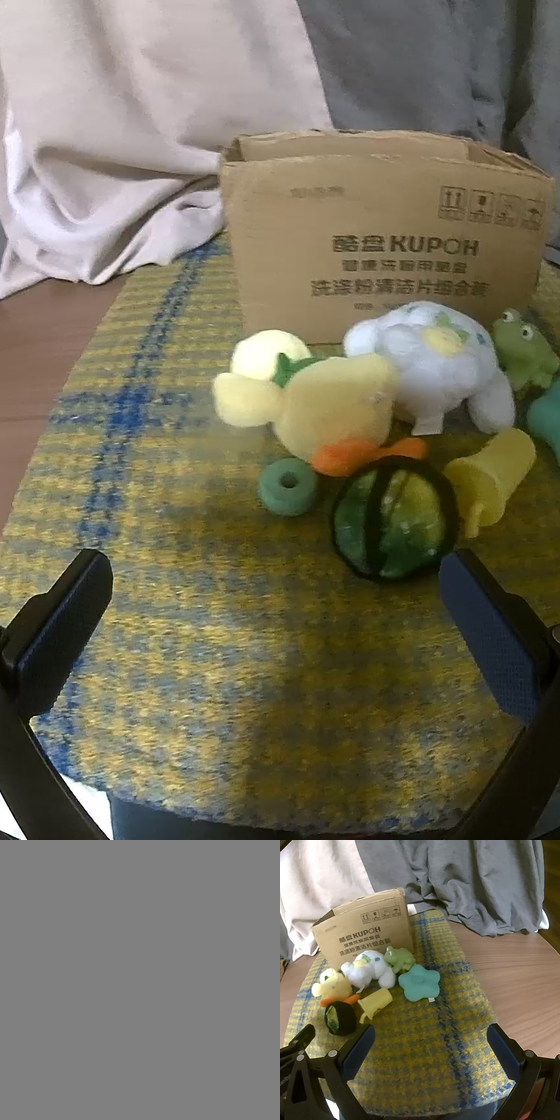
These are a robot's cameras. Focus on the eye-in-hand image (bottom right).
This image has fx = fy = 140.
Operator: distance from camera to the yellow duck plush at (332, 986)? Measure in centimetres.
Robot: The camera is 19.9cm from the yellow duck plush at (332, 986).
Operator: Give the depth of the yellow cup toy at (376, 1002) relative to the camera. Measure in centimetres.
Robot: Around 21.4cm.
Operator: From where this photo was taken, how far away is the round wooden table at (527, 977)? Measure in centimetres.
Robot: I'd estimate 27.2cm.
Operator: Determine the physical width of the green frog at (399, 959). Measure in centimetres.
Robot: roughly 4.8cm
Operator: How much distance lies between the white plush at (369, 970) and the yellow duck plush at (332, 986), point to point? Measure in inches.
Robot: Around 3.1in, point to point.
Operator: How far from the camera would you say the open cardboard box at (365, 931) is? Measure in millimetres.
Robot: Approximately 253mm.
